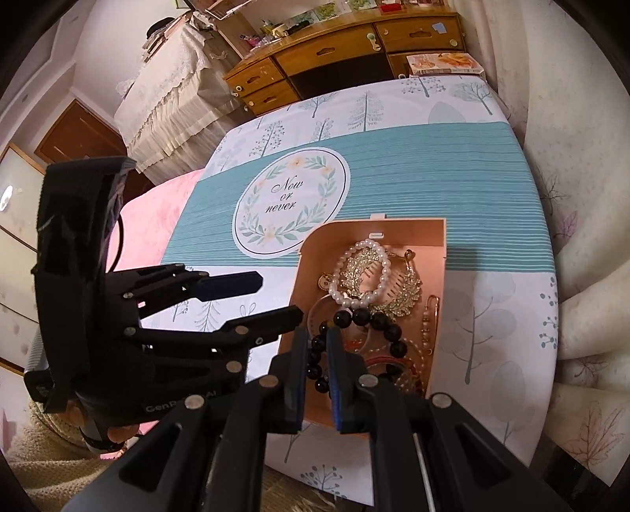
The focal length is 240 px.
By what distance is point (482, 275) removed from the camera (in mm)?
185

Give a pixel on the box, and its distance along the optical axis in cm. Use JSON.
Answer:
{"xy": [409, 228], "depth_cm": 19.8}

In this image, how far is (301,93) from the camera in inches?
39.38

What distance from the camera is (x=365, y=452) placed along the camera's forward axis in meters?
0.172

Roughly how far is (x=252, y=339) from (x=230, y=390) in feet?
0.119

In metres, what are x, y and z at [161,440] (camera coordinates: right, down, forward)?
(-0.046, 0.050, 0.047)

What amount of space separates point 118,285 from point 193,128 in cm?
158.2

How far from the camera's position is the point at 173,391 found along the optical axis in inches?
2.98

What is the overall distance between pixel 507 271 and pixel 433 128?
22.8 centimetres

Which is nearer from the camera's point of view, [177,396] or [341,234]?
[177,396]

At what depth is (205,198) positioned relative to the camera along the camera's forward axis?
47.3cm

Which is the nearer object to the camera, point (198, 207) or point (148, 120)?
point (198, 207)

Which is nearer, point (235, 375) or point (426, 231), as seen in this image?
point (235, 375)

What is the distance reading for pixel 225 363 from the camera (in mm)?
98

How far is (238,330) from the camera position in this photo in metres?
0.121

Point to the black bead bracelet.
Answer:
[378, 319]

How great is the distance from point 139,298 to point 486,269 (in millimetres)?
279

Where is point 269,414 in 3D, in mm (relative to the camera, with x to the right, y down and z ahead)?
(-15, 47, 68)

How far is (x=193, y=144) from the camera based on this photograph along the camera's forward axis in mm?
1366
